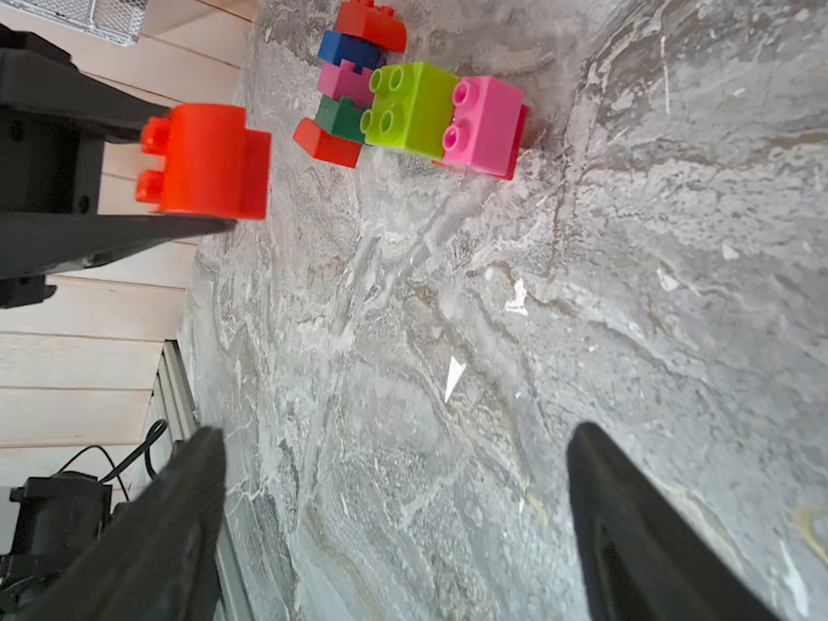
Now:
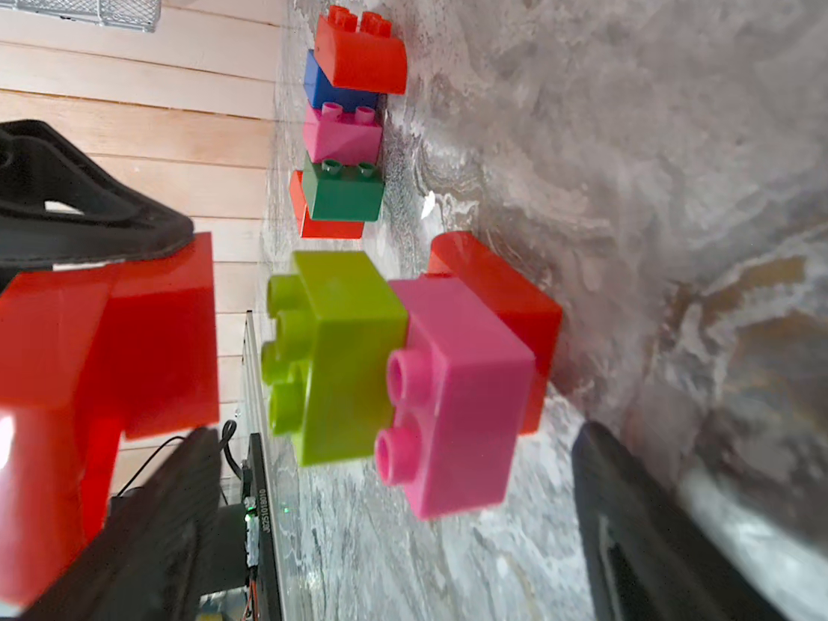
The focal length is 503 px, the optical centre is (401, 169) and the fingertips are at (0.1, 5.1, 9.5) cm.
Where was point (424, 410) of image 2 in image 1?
[473, 112]
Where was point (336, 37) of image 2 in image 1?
[362, 9]
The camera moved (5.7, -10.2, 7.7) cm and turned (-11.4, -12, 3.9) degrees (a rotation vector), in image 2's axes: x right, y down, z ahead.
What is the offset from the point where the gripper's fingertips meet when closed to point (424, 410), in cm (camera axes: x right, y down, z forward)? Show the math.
Same point in image 1: (473, 112)
Lens distortion: small
Corrected for the turn = (473, 112) rotated by (11.4, 12, -3.9) degrees = (584, -9)
Shift in y = -9 - 410 = -419 px
Pixels from centre = -9 - 169 = -178 px
Depth = (focal length * move down - pixels from centre * move ahead) / shift = (503 * (-10.2) - (-178) * 7.7) / (-419) = (-5130.6 - (-1370.6)) / (-419) = -3760 / (-419) = 9.0 cm
Right of the camera ≈ 0.4 cm
Down from the camera ≈ 4.0 cm
Offset = (right, down, depth) - fingertips = (0.4, 4.0, 9.0) - (0.1, 5.1, 9.5) = (0.3, -1.1, -0.5) cm
Would closing now pinch that exact spot? maybe
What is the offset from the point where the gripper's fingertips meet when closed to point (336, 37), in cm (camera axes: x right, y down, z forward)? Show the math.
Same point in image 1: (362, 9)
Lens distortion: small
Corrected for the turn = (362, 9) rotated by (11.4, 12, -3.9) degrees = (454, -112)
Shift in y = -112 - 37 = -149 px
Pixels from centre = -112 - 169 = -281 px
Depth = (focal length * move down - pixels from centre * move ahead) / shift = (503 * (-10.2) - (-281) * 7.7) / (-149) = (-5130.6 - (-2163.7)) / (-149) = -2966.9 / (-149) = 19.9 cm
Right of the camera ≈ -2.6 cm
Down from the camera ≈ -4.9 cm
Offset = (right, down, depth) - fingertips = (-2.6, -4.9, 19.9) - (0.1, 5.1, 9.5) = (-2.7, -10.0, 10.4) cm
Would closing now pinch that exact spot? no
